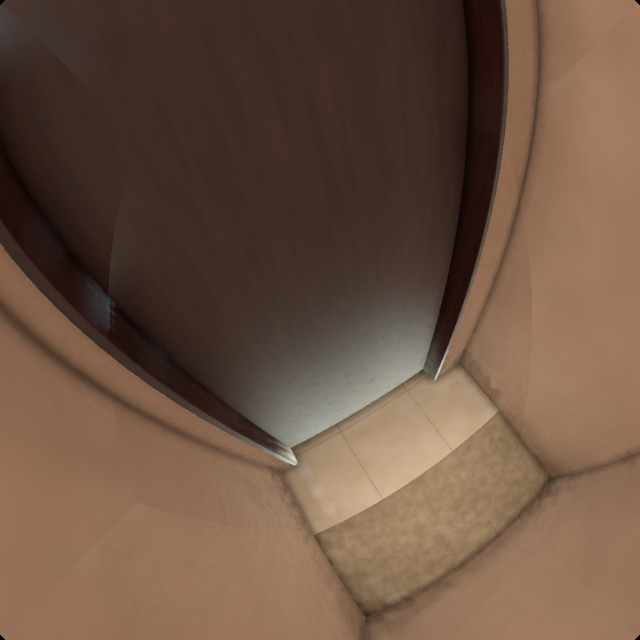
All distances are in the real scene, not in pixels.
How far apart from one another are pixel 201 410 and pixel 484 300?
1031 mm

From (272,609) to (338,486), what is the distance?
0.786m

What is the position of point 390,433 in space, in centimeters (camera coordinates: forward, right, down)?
(120.5, 34.2, 55.1)

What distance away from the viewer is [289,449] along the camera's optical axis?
1.205 metres

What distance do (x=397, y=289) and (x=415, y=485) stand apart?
0.919m

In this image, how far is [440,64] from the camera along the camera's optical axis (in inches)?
12.31

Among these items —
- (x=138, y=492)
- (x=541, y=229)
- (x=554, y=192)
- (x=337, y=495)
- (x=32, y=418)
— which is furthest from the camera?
(x=337, y=495)

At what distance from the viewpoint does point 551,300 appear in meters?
0.630

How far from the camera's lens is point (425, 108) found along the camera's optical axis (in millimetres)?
380

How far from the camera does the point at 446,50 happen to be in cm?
29.0

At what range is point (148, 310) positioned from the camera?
414mm

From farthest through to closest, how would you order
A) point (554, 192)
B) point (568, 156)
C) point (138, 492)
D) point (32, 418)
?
point (554, 192)
point (568, 156)
point (138, 492)
point (32, 418)

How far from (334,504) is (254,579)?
0.734 m

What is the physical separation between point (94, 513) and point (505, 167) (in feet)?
3.251

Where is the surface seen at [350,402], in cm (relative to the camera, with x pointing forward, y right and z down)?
(116.4, 13.6, 36.8)

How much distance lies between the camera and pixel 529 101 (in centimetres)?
34.2

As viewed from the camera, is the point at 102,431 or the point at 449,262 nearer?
the point at 102,431

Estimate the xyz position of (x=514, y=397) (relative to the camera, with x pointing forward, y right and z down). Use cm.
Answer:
(97.9, 88.9, 35.4)

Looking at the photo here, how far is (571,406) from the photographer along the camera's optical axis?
654mm

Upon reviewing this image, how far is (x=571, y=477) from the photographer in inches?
26.27

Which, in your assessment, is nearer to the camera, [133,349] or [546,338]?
[133,349]

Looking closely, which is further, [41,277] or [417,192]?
[417,192]

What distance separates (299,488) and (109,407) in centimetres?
103.5
